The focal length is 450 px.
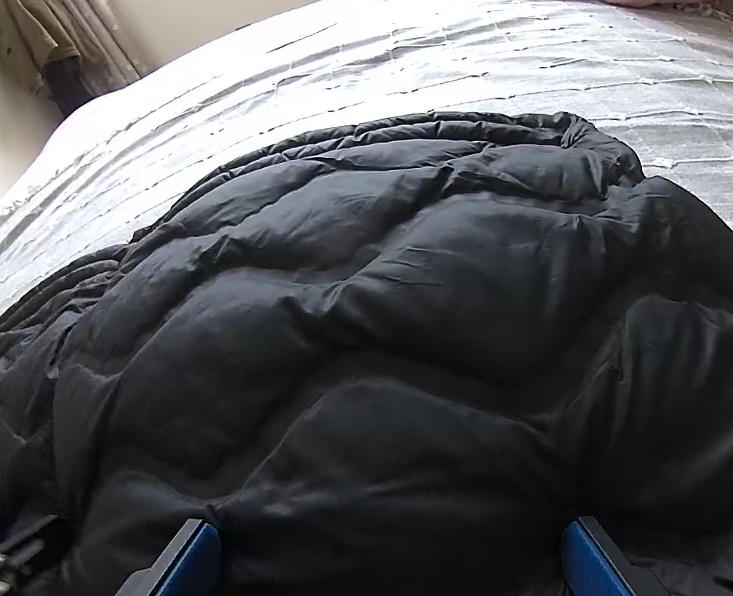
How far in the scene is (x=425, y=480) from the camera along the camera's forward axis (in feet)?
0.304

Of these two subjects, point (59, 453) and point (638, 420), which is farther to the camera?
point (59, 453)

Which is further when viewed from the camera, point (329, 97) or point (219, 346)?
point (329, 97)

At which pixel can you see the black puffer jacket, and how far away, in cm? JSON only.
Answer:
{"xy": [390, 360], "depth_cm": 11.0}

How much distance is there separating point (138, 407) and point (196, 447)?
26 mm

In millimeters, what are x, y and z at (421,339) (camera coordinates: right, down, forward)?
(13, 10, 108)

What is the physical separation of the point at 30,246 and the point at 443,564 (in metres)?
0.676

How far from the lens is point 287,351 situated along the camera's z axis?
0.377 ft

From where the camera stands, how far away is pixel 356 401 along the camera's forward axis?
0.103 metres

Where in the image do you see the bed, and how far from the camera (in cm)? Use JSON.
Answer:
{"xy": [536, 54], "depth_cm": 40.6}

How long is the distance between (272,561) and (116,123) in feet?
3.334

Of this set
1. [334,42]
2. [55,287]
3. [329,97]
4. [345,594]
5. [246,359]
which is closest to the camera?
[345,594]

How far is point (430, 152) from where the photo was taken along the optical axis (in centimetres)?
17.6

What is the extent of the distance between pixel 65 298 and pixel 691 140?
1.439 ft

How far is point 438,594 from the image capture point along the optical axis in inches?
3.40

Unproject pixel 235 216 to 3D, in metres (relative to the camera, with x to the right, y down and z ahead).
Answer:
(-0.054, -0.036, 0.182)

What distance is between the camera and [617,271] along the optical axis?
0.109 meters

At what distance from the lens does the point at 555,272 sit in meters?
0.108

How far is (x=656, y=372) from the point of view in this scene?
0.310 feet
